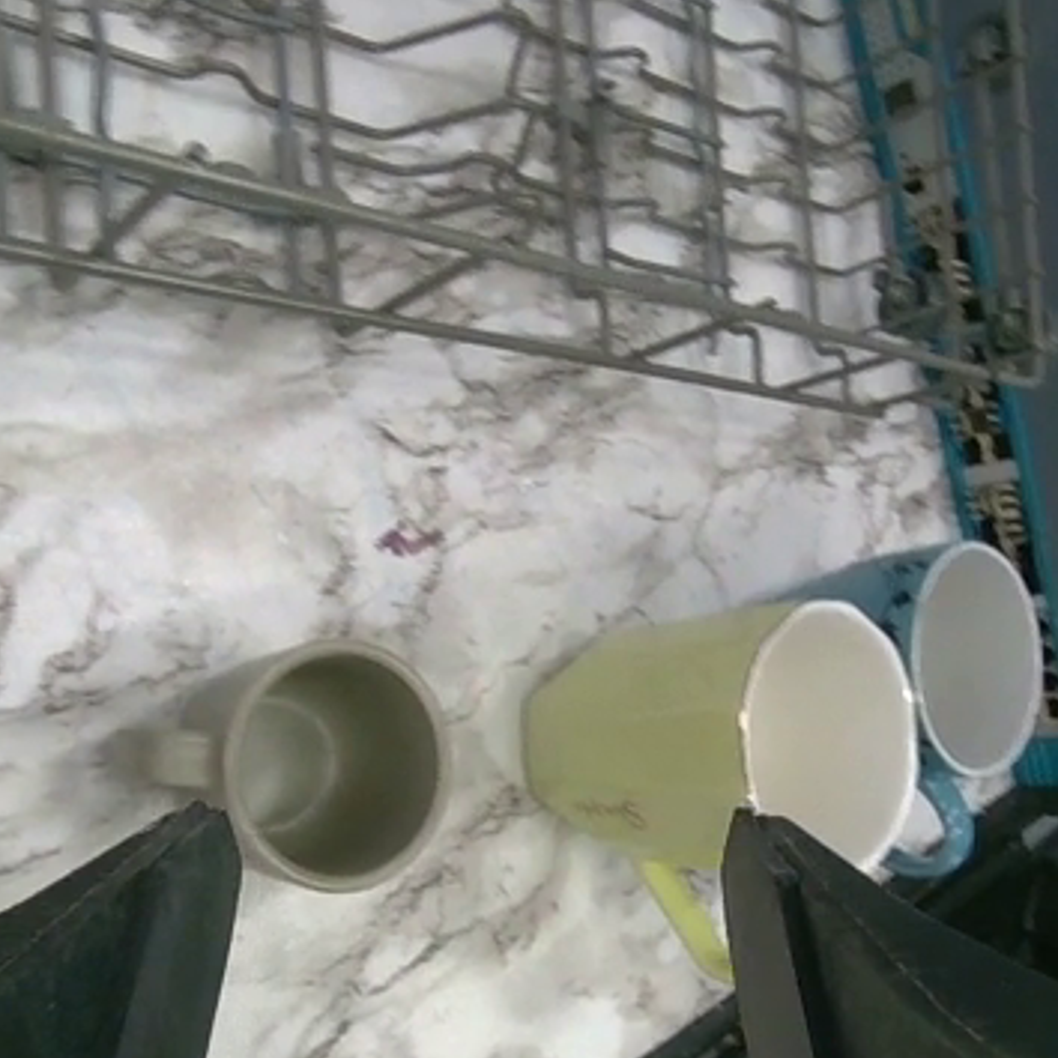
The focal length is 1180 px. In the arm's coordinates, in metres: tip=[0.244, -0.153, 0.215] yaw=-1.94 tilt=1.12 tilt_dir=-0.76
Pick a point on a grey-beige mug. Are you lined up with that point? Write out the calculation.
Grey-beige mug: at (318, 739)
Spot straight below the gripper: (28, 831)
Error right in the picture ≈ 0.078 m
Error up in the picture ≈ 0.027 m
Picture right, in the arm's axes = (cos(yaw), sin(yaw)) = (cos(-1.94), sin(-1.94)) = (-0.361, -0.933)
Picture up, in the arm's axes = (-sin(yaw), cos(yaw)) = (0.933, -0.361)
Move = error right × picture right + error up × picture up = 0.078 × (-0.361, -0.933) + 0.027 × (0.933, -0.361) = (-0.003, -0.083) m
Goal = tip + move = (0.244, -0.153) + (-0.003, -0.083) = (0.241, -0.236) m
Distance to move = √((-0.003)² + (-0.083)²) = 0.083 m
Lined up (within 0.02 m)? 0.083 ≥ 0.02, so no
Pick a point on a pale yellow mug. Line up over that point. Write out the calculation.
Pale yellow mug: at (730, 745)
Spot straight below the gripper: (28, 831)
Error right in the picture ≈ 0.153 m
Error up in the picture ≈ 0.023 m
Picture right, in the arm's axes = (cos(yaw), sin(yaw)) = (cos(-1.94), sin(-1.94)) = (-0.361, -0.933)
Picture up, in the arm's axes = (-sin(yaw), cos(yaw)) = (0.933, -0.361)
Move = error right × picture right + error up × picture up = 0.153 × (-0.361, -0.933) + 0.023 × (0.933, -0.361) = (-0.034, -0.151) m
Goal = tip + move = (0.244, -0.153) + (-0.034, -0.151) = (0.210, -0.304) m
Distance to move = √((-0.034)² + (-0.151)²) = 0.155 m
Lined up before the move (within 0.02 m)? 0.155 ≥ 0.02, so no
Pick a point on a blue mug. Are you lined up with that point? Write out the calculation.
Blue mug: at (954, 605)
Spot straight below the gripper: (28, 831)
Error right in the picture ≈ 0.297 m
Error up in the picture ≈ 0.081 m
Picture right, in the arm's axes = (cos(yaw), sin(yaw)) = (cos(-1.94), sin(-1.94)) = (-0.361, -0.933)
Picture up, in the arm's axes = (-sin(yaw), cos(yaw)) = (0.933, -0.361)
Move = error right × picture right + error up × picture up = 0.297 × (-0.361, -0.933) + 0.081 × (0.933, -0.361) = (-0.032, -0.306) m
Goal = tip + move = (0.244, -0.153) + (-0.032, -0.306) = (0.212, -0.459) m
Distance to move = √((-0.032)² + (-0.306)²) = 0.308 m
Lined up (within 0.02 m)? 0.308 ≥ 0.02, so no
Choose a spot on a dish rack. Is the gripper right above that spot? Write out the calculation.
Dish rack: at (644, 168)
Spot straight below the gripper: (28, 831)
Error right in the picture ≈ 0.218 m
Error up in the picture ≈ 0.258 m
Picture right, in the arm's axes = (cos(yaw), sin(yaw)) = (cos(-1.94), sin(-1.94)) = (-0.361, -0.933)
Picture up, in the arm's axes = (-sin(yaw), cos(yaw)) = (0.933, -0.361)
Move = error right × picture right + error up × picture up = 0.218 × (-0.361, -0.933) + 0.258 × (0.933, -0.361) = (0.162, -0.297) m
Goal = tip + move = (0.244, -0.153) + (0.162, -0.297) = (0.406, -0.450) m
Distance to move = √(0.162² + (-0.297)²) = 0.338 m
Lined up (within 0.02 m)? 0.338 ≥ 0.02, so no
